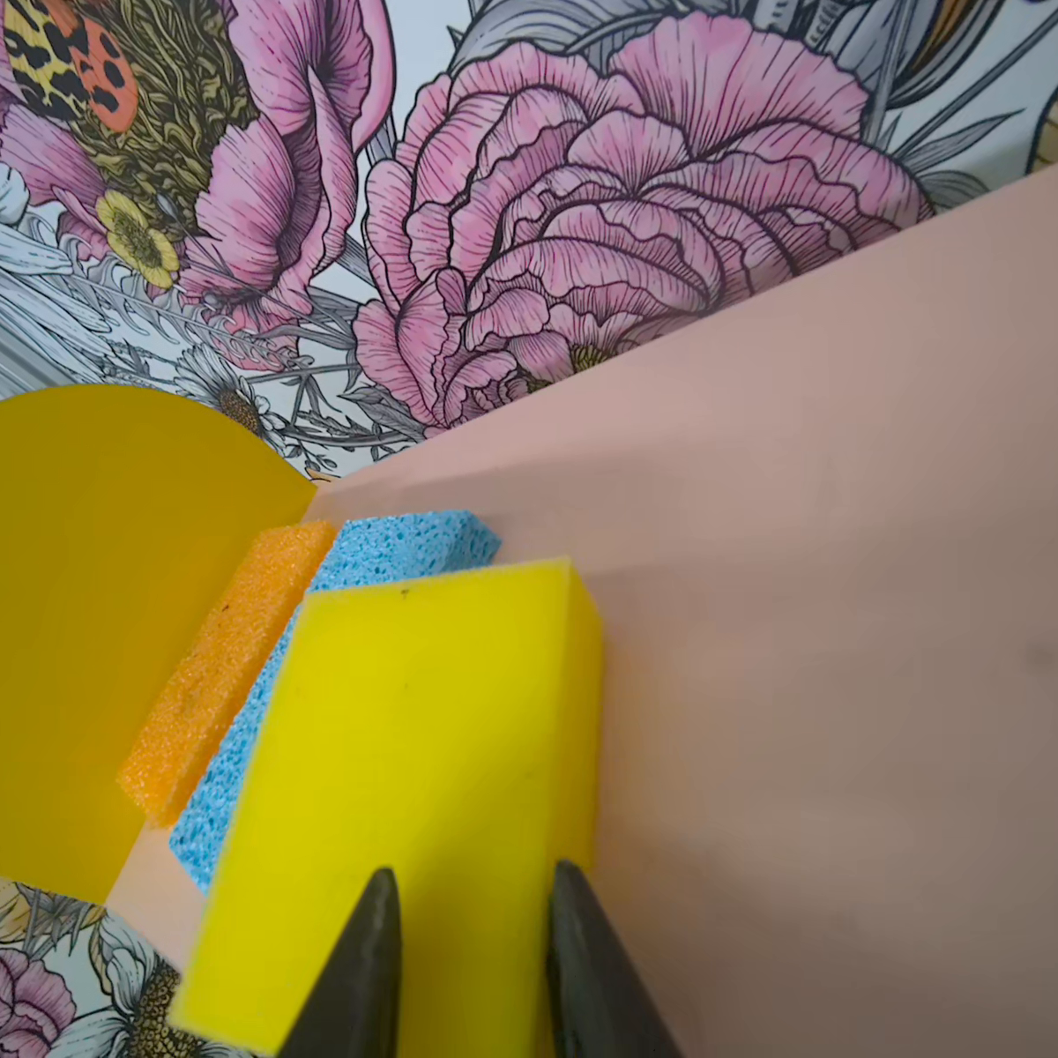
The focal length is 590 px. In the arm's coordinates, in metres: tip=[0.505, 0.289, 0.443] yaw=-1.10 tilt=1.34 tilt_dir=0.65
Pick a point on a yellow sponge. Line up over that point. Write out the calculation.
Yellow sponge: at (422, 765)
Spot straight below the gripper: (467, 899)
Offset right in the picture ≈ -0.006 m
Offset up in the picture ≈ 0.021 m
Picture right, in the arm's axes = (cos(yaw), sin(yaw)) = (cos(-1.10), sin(-1.10)) = (0.454, -0.891)
Picture up, in the arm's axes = (-sin(yaw), cos(yaw)) = (0.891, 0.454)
Move = offset right * picture right + offset up * picture up = -0.006 * (0.454, -0.891) + 0.021 * (0.891, 0.454) = (0.016, 0.015) m
Goal = tip + move = (0.505, 0.289) + (0.016, 0.015) = (0.521, 0.304) m
Distance to move = sqrt(0.016^2 + 0.015^2) = 0.022 m
Already lined up (within 0.02 m)? 0.022 >= 0.02, so no
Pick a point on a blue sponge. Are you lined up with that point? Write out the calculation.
Blue sponge: at (411, 545)
Spot straight below the gripper: (467, 899)
Offset right in the picture ≈ -0.029 m
Offset up in the picture ≈ 0.104 m
Picture right, in the arm's axes = (cos(yaw), sin(yaw)) = (cos(-1.10), sin(-1.10)) = (0.454, -0.891)
Picture up, in the arm's axes = (-sin(yaw), cos(yaw)) = (0.891, 0.454)
Move = offset right * picture right + offset up * picture up = -0.029 * (0.454, -0.891) + 0.104 * (0.891, 0.454) = (0.079, 0.073) m
Goal = tip + move = (0.505, 0.289) + (0.079, 0.073) = (0.584, 0.362) m
Distance to move = sqrt(0.079^2 + 0.073^2) = 0.108 m
Lined up (within 0.02 m)? 0.108 >= 0.02, so no
